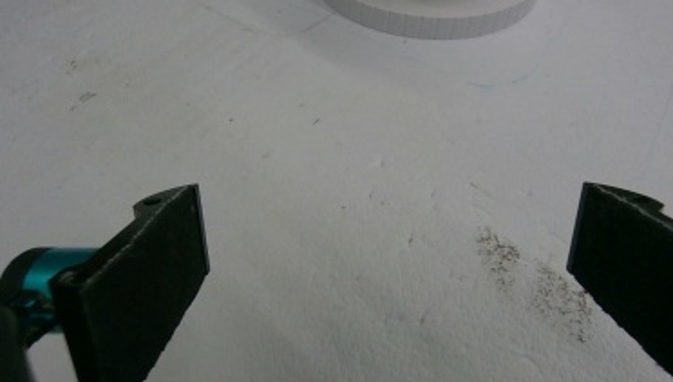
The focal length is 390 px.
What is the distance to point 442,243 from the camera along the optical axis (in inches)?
6.46

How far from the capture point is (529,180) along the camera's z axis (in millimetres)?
182

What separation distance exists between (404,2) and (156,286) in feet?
0.762

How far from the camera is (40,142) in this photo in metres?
0.197

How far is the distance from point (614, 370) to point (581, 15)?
0.764ft

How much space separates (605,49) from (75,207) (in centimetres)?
30.7

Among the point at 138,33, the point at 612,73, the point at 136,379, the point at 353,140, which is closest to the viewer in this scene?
the point at 136,379

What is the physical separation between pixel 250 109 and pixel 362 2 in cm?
10.4

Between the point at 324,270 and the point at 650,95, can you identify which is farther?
the point at 650,95

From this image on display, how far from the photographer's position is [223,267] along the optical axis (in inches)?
6.26

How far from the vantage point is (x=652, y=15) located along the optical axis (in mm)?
261

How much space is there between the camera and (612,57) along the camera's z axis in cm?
23.6

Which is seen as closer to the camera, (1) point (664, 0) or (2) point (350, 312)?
(2) point (350, 312)

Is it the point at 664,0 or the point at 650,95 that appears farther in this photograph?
the point at 664,0

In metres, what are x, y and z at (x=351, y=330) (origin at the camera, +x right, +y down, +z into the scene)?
(0.006, 0.051, 0.145)

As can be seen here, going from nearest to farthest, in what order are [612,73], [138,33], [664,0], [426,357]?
[426,357] → [612,73] → [138,33] → [664,0]

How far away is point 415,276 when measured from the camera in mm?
156

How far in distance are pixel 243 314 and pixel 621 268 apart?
120 mm

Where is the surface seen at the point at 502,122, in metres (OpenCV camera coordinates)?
(0.087, -0.036, 0.204)

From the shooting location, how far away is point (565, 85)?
22.0 centimetres

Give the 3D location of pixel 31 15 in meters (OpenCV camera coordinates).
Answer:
(-0.201, -0.116, 0.261)

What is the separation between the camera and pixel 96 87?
0.722 ft

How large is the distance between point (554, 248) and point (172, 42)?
23.9 centimetres
